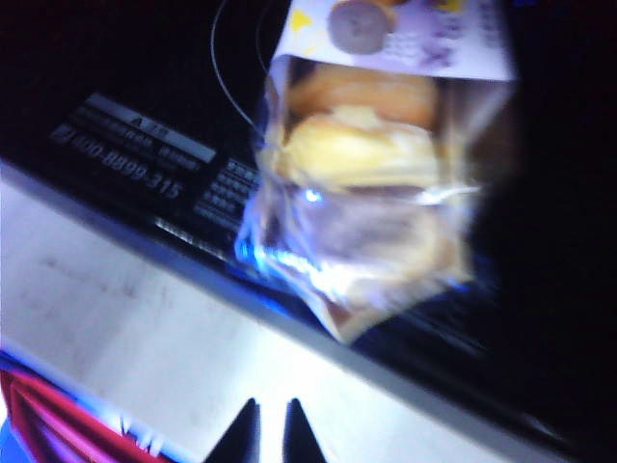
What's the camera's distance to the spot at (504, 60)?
11.8 cm
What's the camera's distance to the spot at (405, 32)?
12.0 cm
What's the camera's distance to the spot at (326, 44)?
11.8 cm
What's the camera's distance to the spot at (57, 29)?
20.3 cm
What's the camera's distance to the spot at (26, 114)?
18.1 cm
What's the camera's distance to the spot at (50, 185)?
16.9 cm
